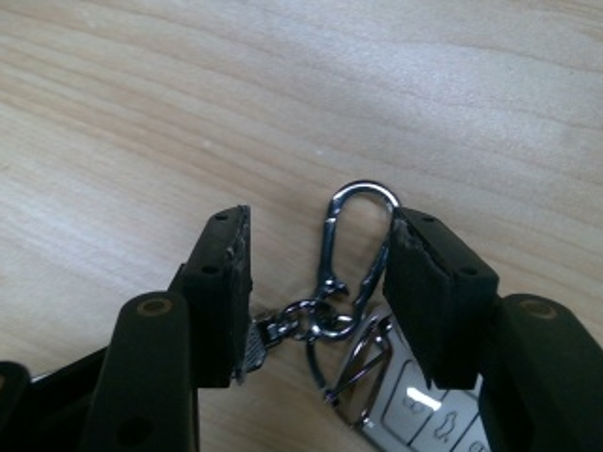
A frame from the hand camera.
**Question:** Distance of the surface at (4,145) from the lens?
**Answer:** 11.7 cm

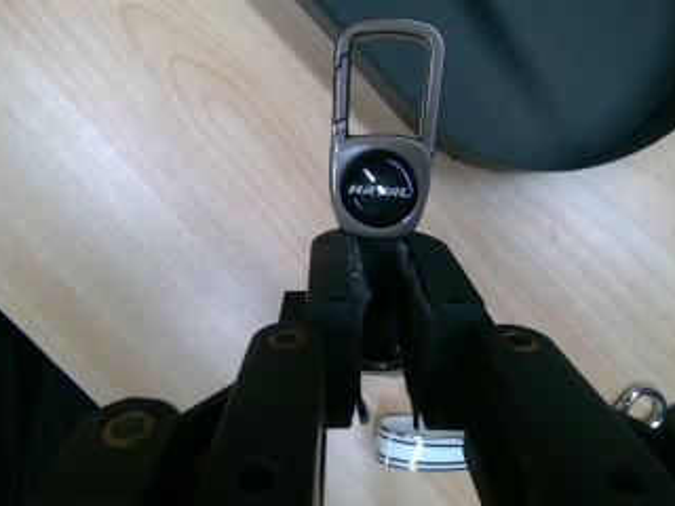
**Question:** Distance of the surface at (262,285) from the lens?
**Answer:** 21.1 cm

